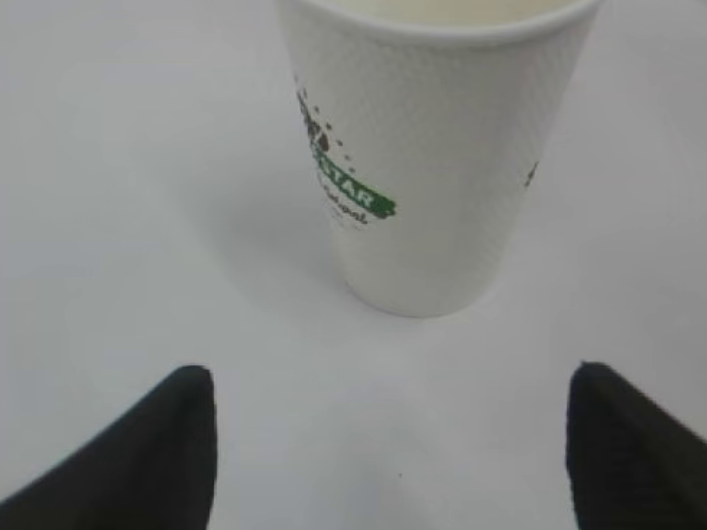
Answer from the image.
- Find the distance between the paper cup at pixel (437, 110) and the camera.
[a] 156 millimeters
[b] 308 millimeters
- a
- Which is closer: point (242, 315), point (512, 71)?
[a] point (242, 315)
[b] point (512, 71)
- b
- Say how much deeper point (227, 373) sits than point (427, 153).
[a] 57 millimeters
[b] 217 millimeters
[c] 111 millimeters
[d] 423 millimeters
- a
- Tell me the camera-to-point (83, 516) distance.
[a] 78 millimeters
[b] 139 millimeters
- a
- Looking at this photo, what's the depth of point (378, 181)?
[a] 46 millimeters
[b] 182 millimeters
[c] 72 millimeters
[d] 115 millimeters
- b
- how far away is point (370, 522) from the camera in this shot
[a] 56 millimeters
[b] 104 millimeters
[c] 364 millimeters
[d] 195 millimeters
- d
